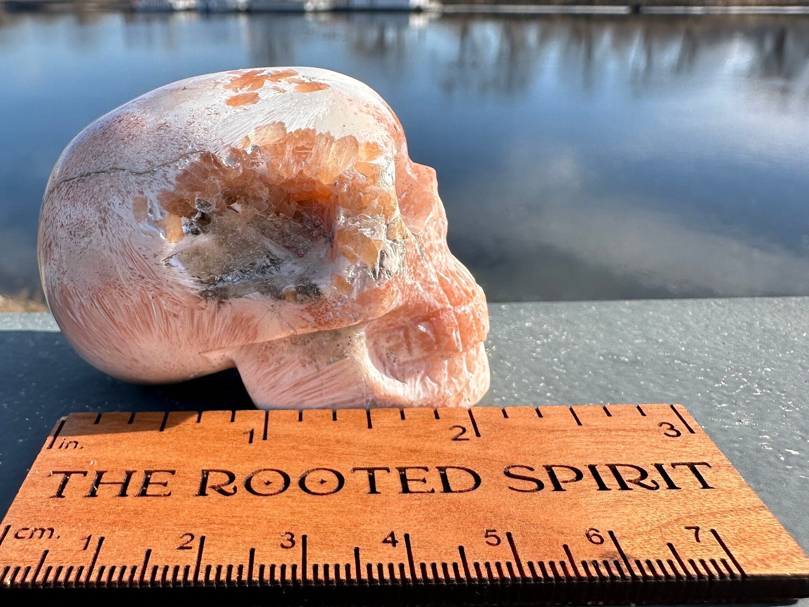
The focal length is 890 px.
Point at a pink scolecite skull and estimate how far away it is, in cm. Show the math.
Pixel: (262, 246)
Edges: (52, 181), (485, 314)
Size in the image = √((485 - 52)² + (314 - 181)²) = 453 px
True size ≈ 5.8 cm
Depth = focal length × true size / size in the image = 890 × 5.8 / 453 = 11.4 cm
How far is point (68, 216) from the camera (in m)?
0.11
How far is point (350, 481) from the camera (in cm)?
10.5
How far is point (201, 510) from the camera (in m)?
0.10
